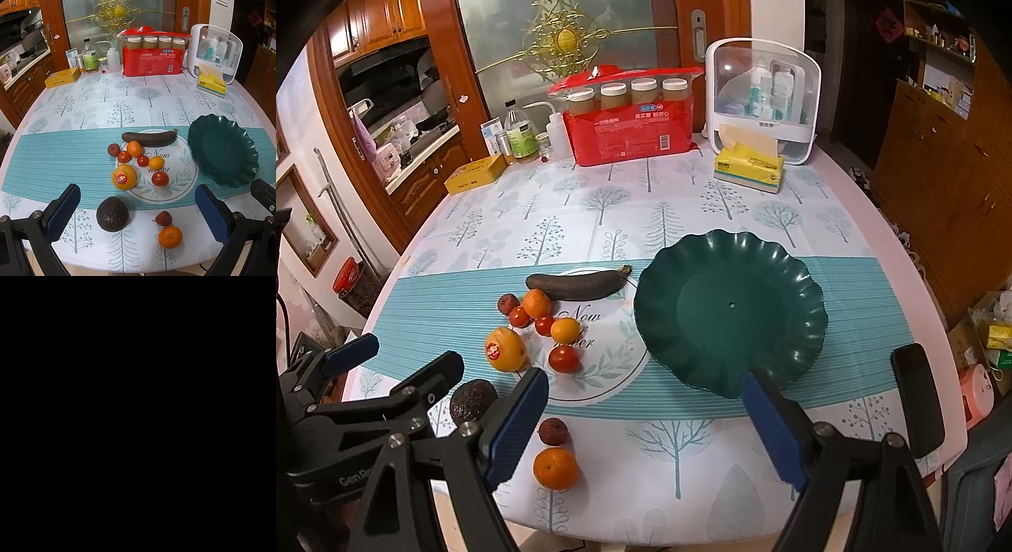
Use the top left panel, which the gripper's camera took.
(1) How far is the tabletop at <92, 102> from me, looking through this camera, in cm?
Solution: The depth is 47.9 cm.
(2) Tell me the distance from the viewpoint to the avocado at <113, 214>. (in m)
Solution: About 0.199 m.
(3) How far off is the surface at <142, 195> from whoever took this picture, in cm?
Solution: Approximately 27.5 cm.
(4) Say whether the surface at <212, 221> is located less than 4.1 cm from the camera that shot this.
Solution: No
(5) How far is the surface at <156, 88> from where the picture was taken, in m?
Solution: It's roughly 0.528 m from the lens.
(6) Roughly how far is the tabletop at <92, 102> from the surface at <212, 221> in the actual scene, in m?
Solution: They're about 0.500 m apart.
